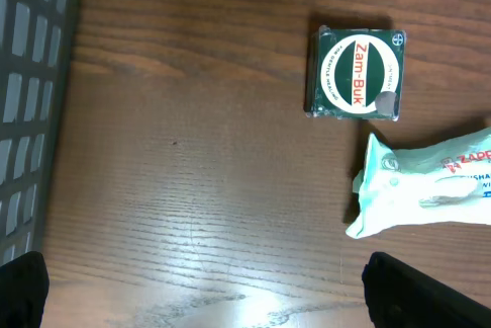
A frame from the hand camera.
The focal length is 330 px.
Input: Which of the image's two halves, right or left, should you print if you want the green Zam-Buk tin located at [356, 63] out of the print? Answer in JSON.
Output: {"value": "left"}
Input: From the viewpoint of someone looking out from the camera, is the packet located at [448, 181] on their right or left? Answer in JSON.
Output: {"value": "right"}
